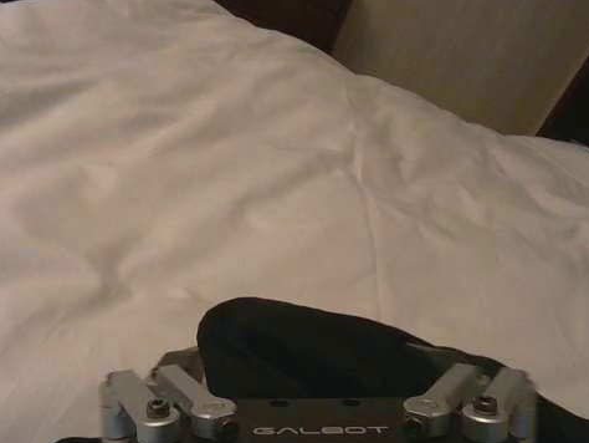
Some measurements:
Question: Judging by depth only, is the point at x=479, y=283 nearer to the viewer than the point at x=167, y=194? Format: JSON
Answer: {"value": false}

Question: Judging by depth only, is the point at x=194, y=207 nearer to the viewer than the point at x=82, y=243? Format: JSON
Answer: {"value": false}

Question: Judging by depth only, is the point at x=205, y=191 nearer to the viewer than the point at x=282, y=1? Format: JSON
Answer: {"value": true}

Question: I'd like the distance from the camera to the point at x=423, y=147. [mm] Format: JSON
Answer: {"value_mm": 824}

Question: Q: distance between the point at x=423, y=147 and the point at x=205, y=191? [mm] Format: JSON
Answer: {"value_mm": 523}

